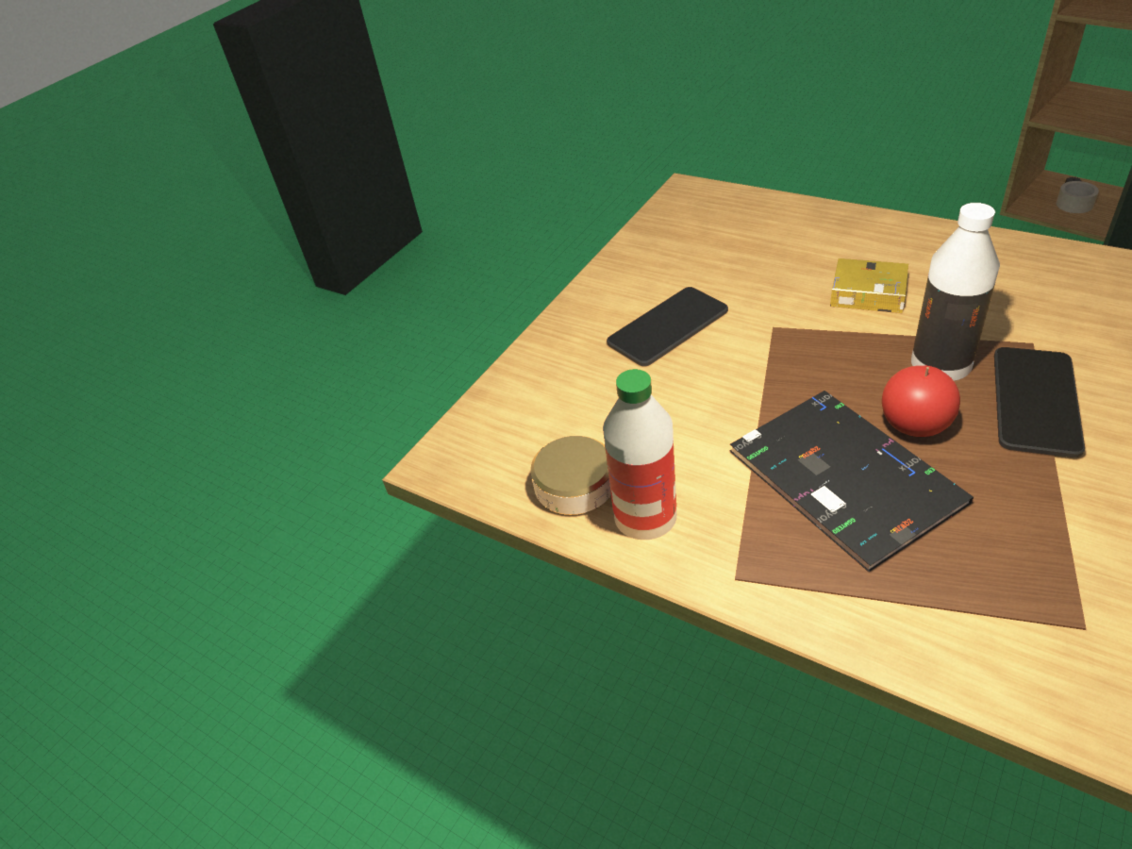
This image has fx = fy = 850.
the bottle at pixel (640, 459) range from camera	29.1 in
the box at pixel (870, 285) distance to camera	40.0 in
the can at pixel (572, 474) camera depth	33.1 in
camera distance difference point (443, 346) vs point (689, 290)	49.0 in
the phone at pixel (667, 325) camera depth	40.9 in
